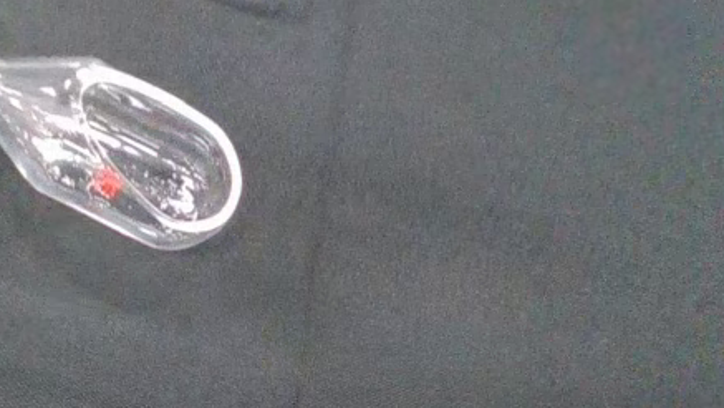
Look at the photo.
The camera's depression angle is 51°.
